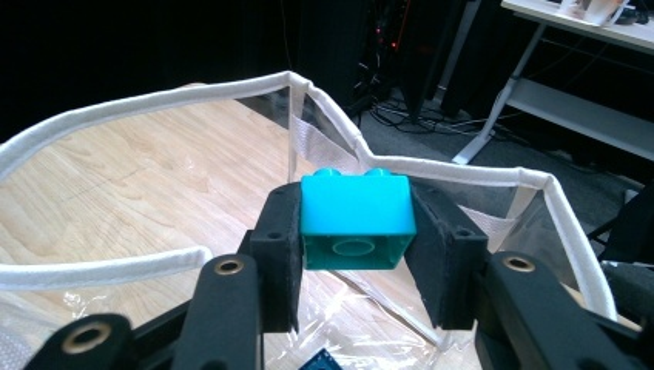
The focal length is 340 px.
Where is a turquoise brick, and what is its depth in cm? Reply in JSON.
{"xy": [355, 221], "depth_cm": 9.5}
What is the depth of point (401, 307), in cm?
33.4
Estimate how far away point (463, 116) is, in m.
1.997
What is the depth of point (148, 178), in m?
0.424
